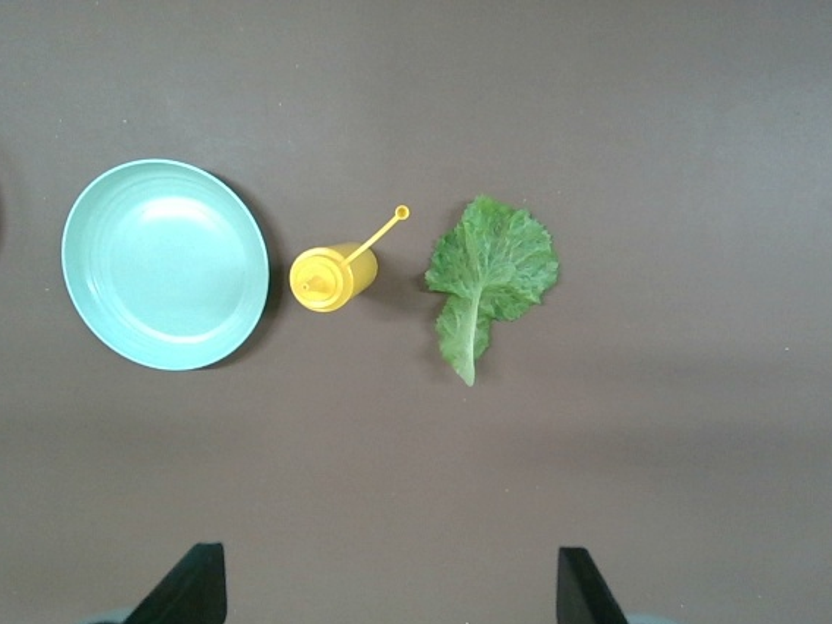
- If one person said the yellow squeeze bottle at pixel (331,274) is left of the green lettuce leaf at pixel (494,264) and another said the green lettuce leaf at pixel (494,264) is left of the yellow squeeze bottle at pixel (331,274), which claim would be wrong, the second claim or the first claim?
- the second claim
- After rotating the image 180 degrees, does the yellow squeeze bottle at pixel (331,274) appear to the left of the green lettuce leaf at pixel (494,264)?
- no
